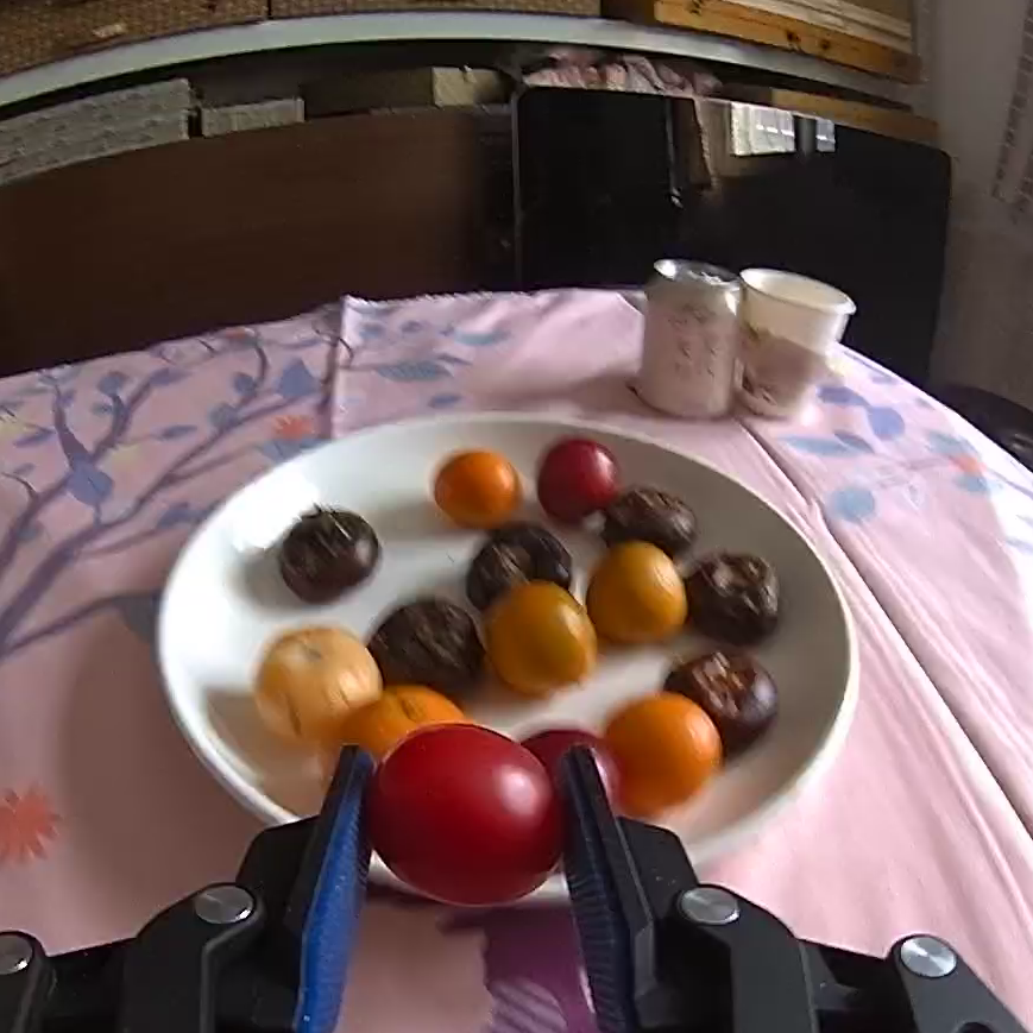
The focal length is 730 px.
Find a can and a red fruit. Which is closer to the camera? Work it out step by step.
Can: at (690, 340), depth ≈ 40.4 cm
Red fruit: at (467, 812), depth ≈ 10.4 cm
Comparison: 10.4 < 40.4
Answer: red fruit
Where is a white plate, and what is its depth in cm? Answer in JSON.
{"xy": [819, 709], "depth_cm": 22.0}
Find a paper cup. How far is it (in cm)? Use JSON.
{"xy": [792, 340], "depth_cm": 39.7}
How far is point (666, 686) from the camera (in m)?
0.234
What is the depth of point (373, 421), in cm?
42.7
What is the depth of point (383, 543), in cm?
32.4
